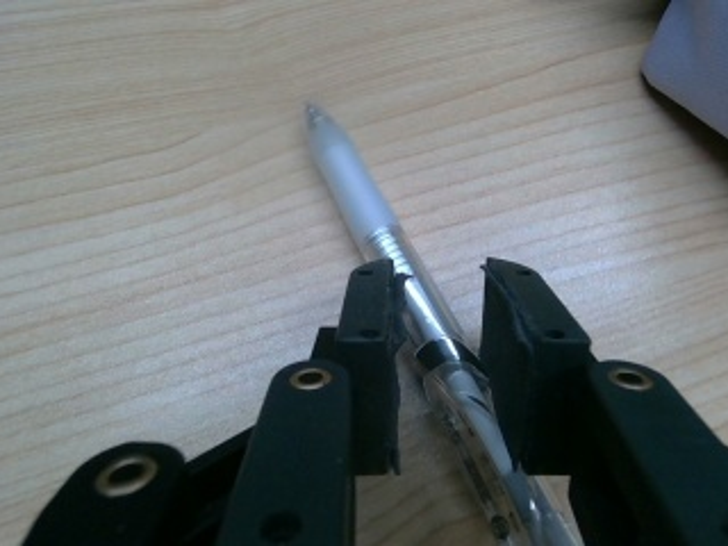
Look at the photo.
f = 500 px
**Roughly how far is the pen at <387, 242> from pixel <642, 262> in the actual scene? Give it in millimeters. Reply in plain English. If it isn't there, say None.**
Just about 67 mm.

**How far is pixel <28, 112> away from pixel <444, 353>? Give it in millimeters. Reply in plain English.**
Somewhere around 151 mm.

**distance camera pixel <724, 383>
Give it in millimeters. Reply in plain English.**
104 mm, roughly.

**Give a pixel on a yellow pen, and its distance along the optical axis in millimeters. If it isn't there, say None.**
None

